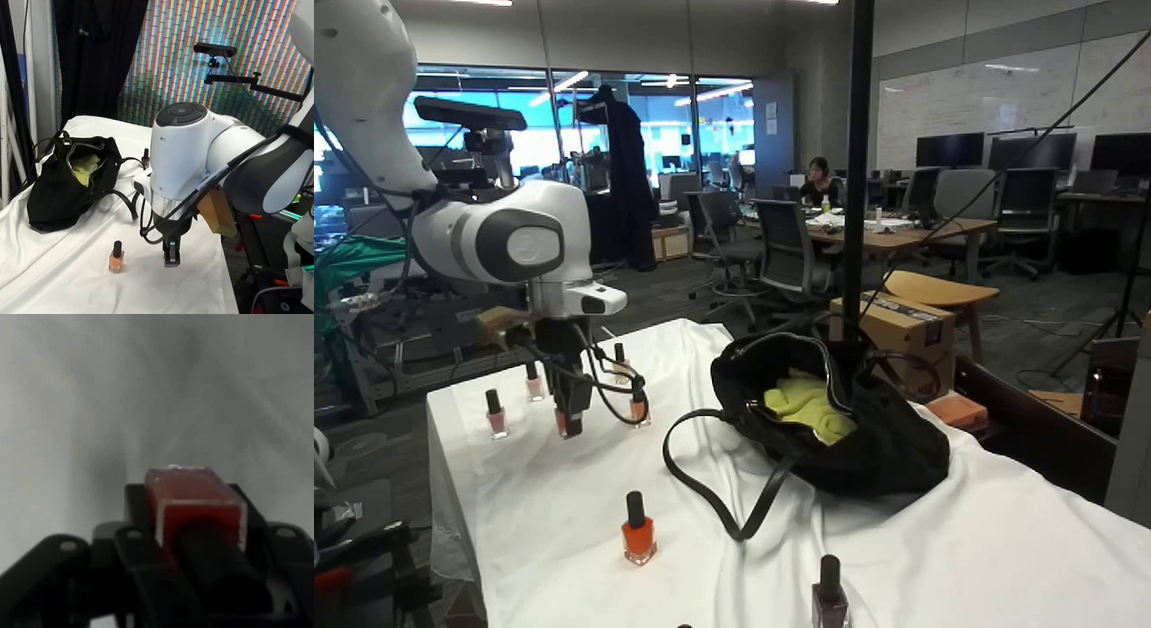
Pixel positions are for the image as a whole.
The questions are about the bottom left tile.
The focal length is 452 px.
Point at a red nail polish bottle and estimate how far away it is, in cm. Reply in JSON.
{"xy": [197, 522], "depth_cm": 13.3}
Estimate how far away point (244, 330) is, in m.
0.196
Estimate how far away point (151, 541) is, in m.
0.124
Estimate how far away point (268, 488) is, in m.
0.211
